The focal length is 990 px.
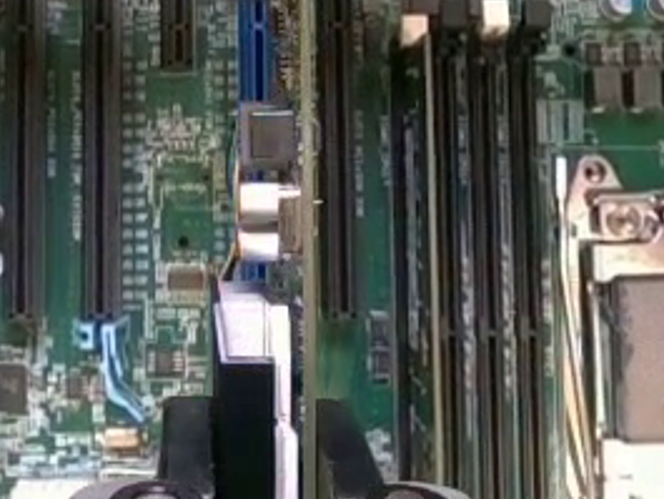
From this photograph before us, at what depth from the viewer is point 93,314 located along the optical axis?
251 mm

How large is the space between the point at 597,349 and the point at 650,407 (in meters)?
0.020

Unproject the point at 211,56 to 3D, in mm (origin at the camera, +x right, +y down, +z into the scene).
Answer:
(-31, -50, 254)

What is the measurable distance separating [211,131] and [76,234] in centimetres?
4.4

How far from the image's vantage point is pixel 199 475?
132 millimetres

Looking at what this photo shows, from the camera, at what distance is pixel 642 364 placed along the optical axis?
0.271 metres

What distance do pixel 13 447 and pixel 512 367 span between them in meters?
0.130

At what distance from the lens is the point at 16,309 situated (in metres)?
0.250

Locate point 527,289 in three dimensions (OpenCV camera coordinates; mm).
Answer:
(49, 9, 266)

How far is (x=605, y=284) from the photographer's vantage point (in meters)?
0.268

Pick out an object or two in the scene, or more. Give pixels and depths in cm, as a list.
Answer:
- motherboard (136, 191): 25.5 cm

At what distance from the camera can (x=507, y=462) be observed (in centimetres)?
26.8

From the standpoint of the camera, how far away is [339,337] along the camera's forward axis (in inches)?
10.34

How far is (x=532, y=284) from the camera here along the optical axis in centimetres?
26.6

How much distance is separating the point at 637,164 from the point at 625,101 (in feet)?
0.054
